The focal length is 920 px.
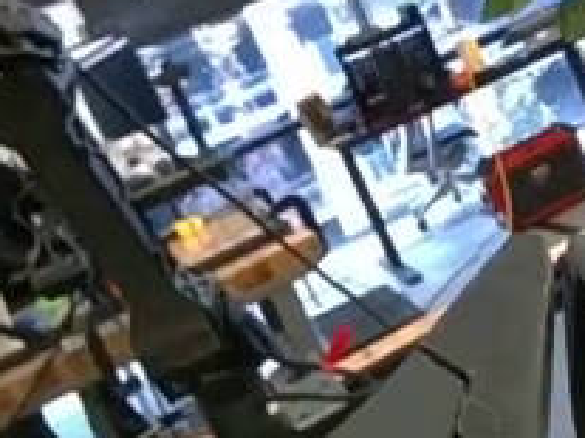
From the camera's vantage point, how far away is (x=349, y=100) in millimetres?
4569

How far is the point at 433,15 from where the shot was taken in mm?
4755

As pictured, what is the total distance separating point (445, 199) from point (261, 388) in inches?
159.43

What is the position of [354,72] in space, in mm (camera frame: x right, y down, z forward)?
(306, -711, 4468)

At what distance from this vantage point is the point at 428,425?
0.214 feet

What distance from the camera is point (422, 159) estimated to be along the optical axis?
4.75m

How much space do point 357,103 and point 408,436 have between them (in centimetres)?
448.4

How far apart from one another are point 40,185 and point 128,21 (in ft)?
14.26

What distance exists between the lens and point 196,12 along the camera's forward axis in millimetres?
4866

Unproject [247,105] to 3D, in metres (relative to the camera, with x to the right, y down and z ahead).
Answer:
(-0.214, -0.587, 4.871)

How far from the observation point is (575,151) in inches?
171.66

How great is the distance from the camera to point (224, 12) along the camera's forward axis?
4.87 meters

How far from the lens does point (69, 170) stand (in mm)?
676

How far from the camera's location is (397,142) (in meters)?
4.75

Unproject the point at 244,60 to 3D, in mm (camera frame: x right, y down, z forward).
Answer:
(-231, -822, 4871)

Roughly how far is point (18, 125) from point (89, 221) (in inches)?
3.34

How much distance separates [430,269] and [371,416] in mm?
3988
